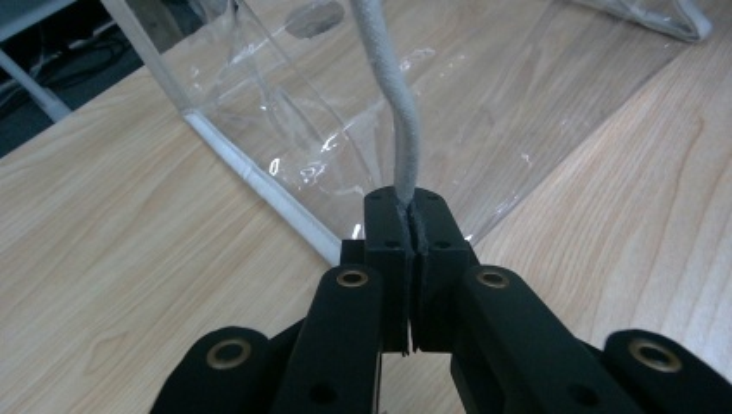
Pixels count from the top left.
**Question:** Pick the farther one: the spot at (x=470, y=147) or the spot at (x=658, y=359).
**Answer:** The spot at (x=470, y=147).

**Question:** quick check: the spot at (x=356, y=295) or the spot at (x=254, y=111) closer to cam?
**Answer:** The spot at (x=356, y=295).

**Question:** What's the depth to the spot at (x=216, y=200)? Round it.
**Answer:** ~8 inches.

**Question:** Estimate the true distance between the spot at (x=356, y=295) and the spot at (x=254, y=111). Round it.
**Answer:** ~8 inches.

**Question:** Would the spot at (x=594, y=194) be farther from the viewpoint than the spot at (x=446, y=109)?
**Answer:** No.

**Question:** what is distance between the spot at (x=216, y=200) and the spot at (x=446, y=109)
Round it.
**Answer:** ~6 inches.

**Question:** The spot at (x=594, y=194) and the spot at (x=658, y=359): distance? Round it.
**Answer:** ~5 inches.

